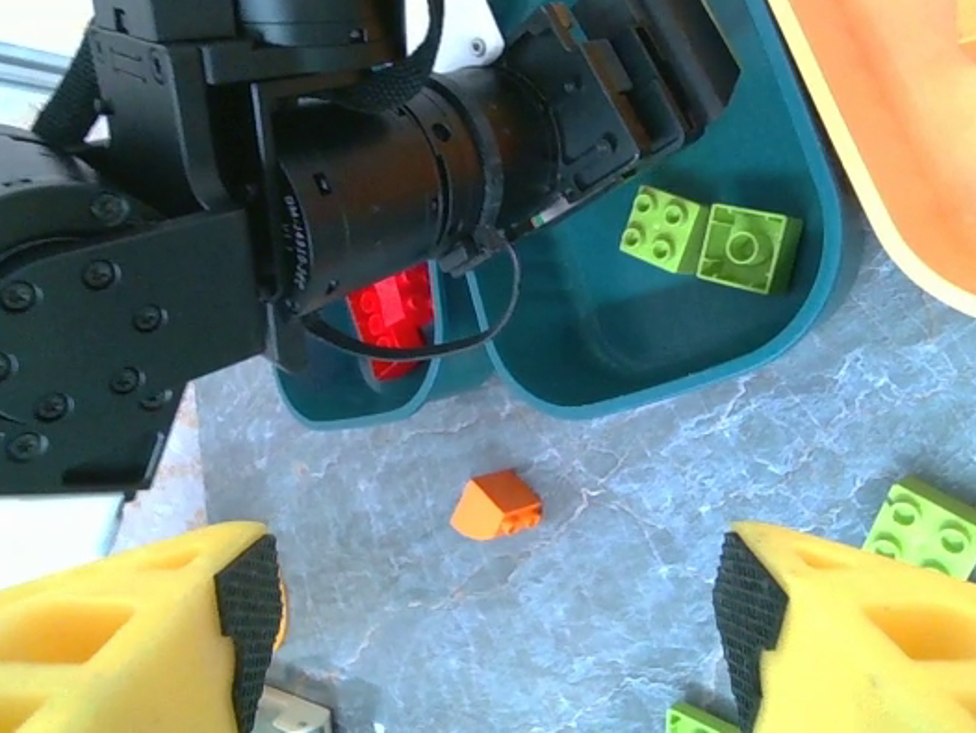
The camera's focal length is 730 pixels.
Wiping the photo from its left edge toward its right edge, which gets reached sooner, the slanted long green brick at column 928, row 529 or the orange lego brick at column 496, row 505? the orange lego brick
To get rid of the slanted long green brick at column 928, row 529 with a single half-width crop, which side should I cut away, right or left? right
Is it false that the slanted long green brick at column 928, row 529 is closer to the camera than the orange lego brick at column 496, row 505? no
Facing the same way as the lens, would the orange tub at column 958, row 149 be off to your left or right? right
Suppose a depth sensor's output is colored so far things are bright and near things are dark. Which of the slanted long green brick at column 928, row 529 or the orange lego brick at column 496, row 505 shows up darker? the slanted long green brick
